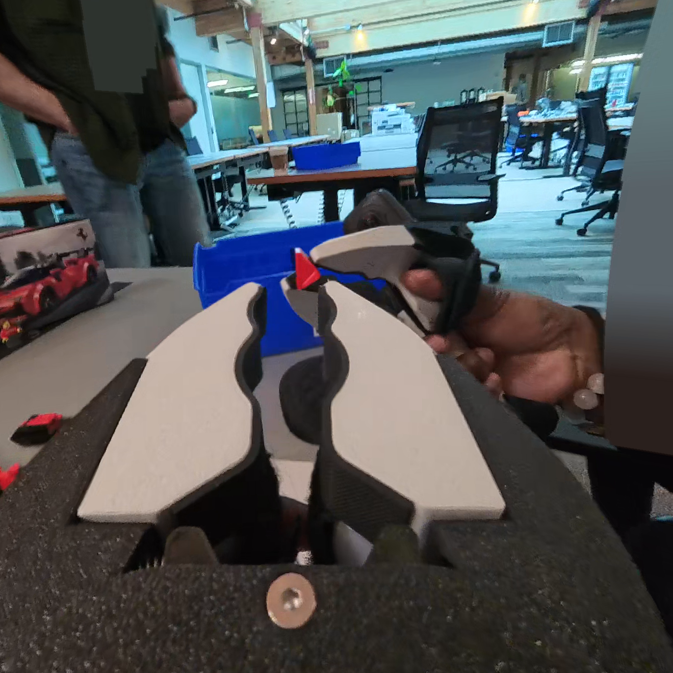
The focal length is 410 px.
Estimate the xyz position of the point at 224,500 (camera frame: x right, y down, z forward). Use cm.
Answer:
(-1.9, 2.8, 6.9)

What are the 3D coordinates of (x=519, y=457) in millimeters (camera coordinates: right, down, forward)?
(31, 21, 76)

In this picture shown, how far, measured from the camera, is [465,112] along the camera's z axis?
7.924ft

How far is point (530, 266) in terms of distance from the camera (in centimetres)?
274.2

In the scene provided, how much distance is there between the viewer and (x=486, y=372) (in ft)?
0.717

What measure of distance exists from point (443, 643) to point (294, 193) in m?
1.994

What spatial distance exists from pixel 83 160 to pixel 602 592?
4.108 ft

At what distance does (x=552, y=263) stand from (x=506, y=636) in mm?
3081

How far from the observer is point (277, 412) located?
1.265ft

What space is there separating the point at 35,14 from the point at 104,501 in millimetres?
1224

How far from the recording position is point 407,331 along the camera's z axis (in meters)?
0.106

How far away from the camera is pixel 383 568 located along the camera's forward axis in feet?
0.182

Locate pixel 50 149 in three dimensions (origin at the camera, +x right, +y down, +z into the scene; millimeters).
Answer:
(-756, -496, 983)

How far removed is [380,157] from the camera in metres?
2.135

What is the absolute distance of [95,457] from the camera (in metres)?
0.069

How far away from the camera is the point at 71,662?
1.74 inches

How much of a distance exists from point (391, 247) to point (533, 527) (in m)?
0.140
